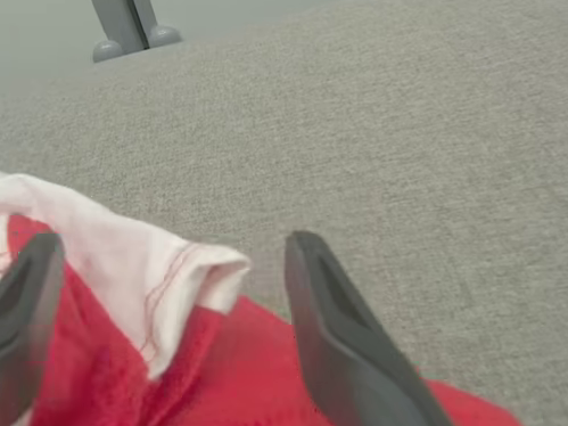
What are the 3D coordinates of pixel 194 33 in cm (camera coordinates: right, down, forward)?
(-10.6, -21.2, 64.9)

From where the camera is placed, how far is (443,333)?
0.511ft

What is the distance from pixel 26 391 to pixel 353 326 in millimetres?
50

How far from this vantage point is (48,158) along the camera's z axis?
24.5cm

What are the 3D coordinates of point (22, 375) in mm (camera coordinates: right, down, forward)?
(-38, 24, 77)

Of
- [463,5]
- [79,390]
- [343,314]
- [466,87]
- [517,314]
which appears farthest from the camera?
[463,5]

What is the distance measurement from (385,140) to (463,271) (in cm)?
6.4

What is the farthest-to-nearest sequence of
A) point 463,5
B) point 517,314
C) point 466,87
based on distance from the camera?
1. point 463,5
2. point 466,87
3. point 517,314

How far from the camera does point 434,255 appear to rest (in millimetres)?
174

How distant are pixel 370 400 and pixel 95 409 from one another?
6.1 centimetres

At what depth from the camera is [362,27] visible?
11.55 inches

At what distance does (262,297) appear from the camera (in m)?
0.169

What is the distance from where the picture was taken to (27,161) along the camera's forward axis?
248mm

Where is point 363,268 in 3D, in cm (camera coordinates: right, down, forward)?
(2.2, 1.6, 17.3)

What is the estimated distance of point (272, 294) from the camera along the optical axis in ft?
0.557

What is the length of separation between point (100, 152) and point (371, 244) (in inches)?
5.09

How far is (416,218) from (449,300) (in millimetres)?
32

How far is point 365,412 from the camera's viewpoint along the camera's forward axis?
76mm

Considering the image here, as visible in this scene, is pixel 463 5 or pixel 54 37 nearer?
pixel 463 5

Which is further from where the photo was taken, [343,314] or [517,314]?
[517,314]

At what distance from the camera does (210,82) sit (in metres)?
0.277

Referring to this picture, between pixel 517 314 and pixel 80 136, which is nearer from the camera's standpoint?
pixel 517 314

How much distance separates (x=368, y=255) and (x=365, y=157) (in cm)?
4.7
